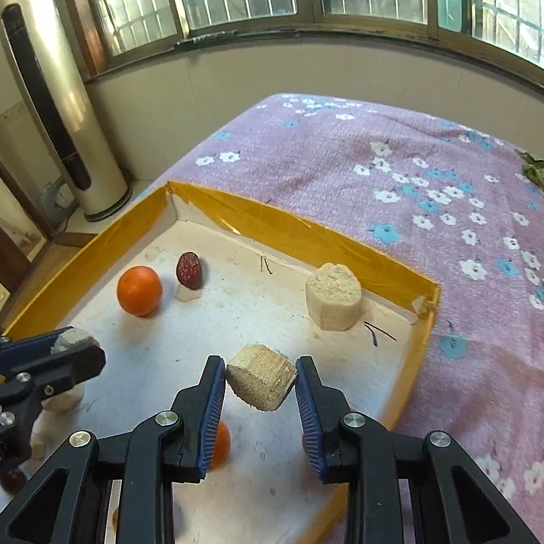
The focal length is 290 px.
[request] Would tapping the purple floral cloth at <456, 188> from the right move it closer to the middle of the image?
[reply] yes
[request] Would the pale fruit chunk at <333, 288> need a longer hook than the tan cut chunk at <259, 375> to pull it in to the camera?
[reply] yes
